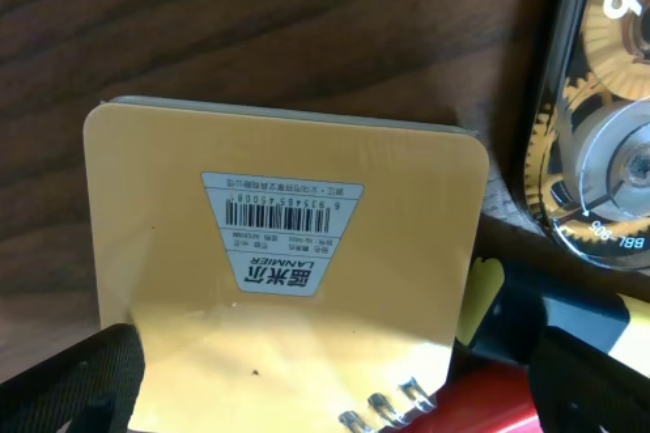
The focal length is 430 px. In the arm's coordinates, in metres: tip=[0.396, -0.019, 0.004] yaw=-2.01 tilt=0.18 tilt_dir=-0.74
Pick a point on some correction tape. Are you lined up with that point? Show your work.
Correction tape: pixel (637, 134)
Where the gripper would land: (328, 348)
Gap right in the image ≈ 0.064 m
Gap up in the image ≈ 0.047 m
Image right, in the arm's axes = (cos(yaw), sin(yaw)) = (cos(-2.01), sin(-2.01)) = (-0.425, -0.905)
Image up, in the arm's axes = (-sin(yaw), cos(yaw)) = (0.905, -0.425)
Move = gap right × image right + gap up × image up = 0.064 × (-0.425, -0.905) + 0.047 × (0.905, -0.425) = (0.015, -0.078) m
Target = tip + move = (0.396, -0.019) + (0.015, -0.078) = (0.411, -0.097) m
Distance to move = √(0.015² + (-0.078)²) = 0.079 m
Lined up (within 0.02 m)? 0.079 ≥ 0.02, so no
